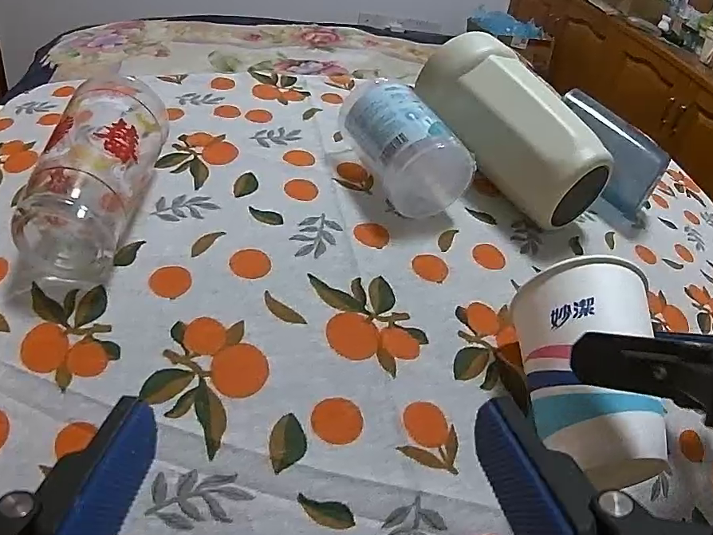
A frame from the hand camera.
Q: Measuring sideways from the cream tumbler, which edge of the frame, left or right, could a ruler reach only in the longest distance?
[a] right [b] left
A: [b]
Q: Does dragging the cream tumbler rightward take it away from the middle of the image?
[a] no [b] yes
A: [b]
